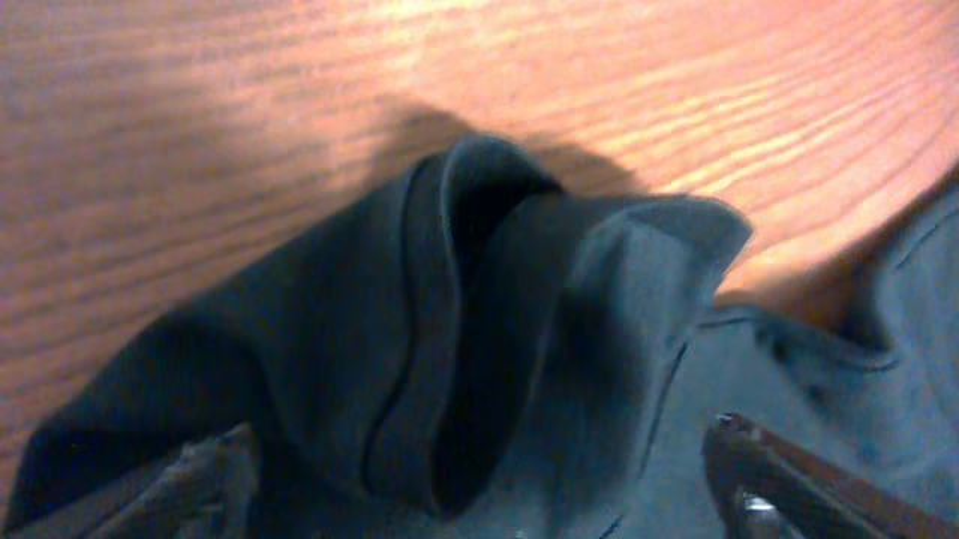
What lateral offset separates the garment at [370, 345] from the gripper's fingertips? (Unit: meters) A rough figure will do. left 0.02
